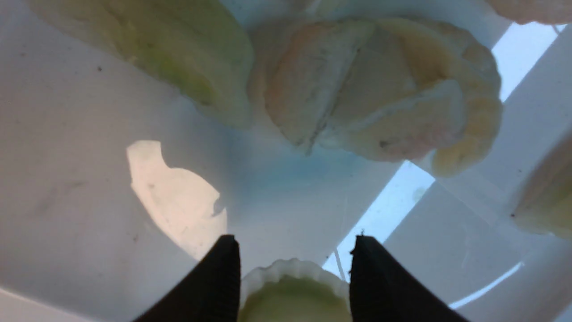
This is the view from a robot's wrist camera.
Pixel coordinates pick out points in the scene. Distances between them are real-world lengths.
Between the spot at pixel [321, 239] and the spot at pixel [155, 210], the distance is 63 mm.
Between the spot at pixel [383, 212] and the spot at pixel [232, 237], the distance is 69 mm.
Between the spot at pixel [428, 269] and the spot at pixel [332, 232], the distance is 50 mm.
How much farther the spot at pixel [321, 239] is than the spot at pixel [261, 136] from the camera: 21 mm.
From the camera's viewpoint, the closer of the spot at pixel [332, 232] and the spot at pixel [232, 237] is the spot at pixel [232, 237].
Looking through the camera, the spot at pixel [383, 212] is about 159 mm away.
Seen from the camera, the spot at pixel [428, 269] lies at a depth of 175 mm.
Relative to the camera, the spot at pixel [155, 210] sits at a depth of 140 mm.
